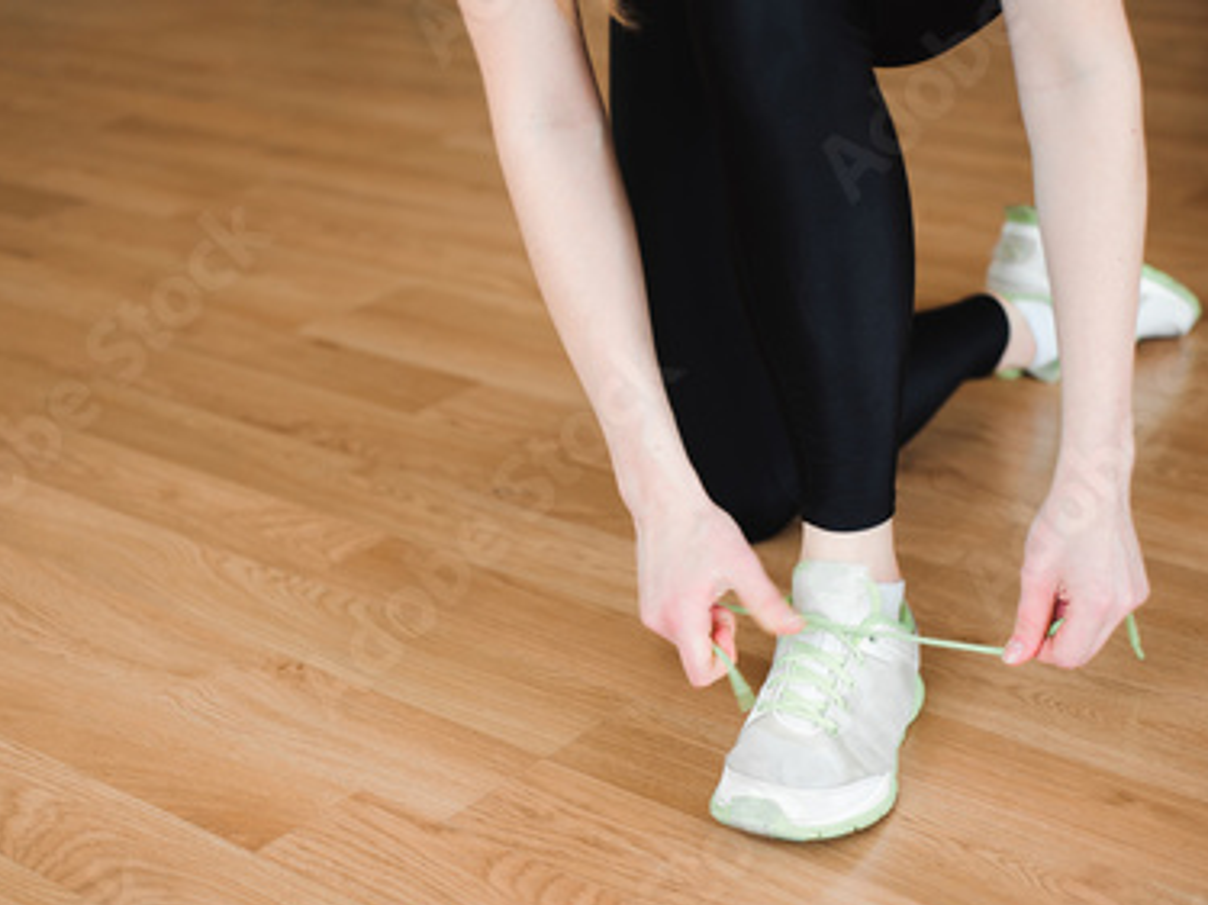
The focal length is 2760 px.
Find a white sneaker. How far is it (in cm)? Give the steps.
Pixel: (826, 716)
Opposite edges: (784, 835), (868, 571)
Span in the image = sqrt((868 - 784)^2 + (835 - 571)^2) = 277 px
Actual span: about 15.0 cm
Distance = focal length * actual span / span in the image = 2760 * 15.0 / 277 = 149.5 cm
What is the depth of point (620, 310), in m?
1.481
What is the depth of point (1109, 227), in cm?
142.6
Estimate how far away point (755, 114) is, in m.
1.447
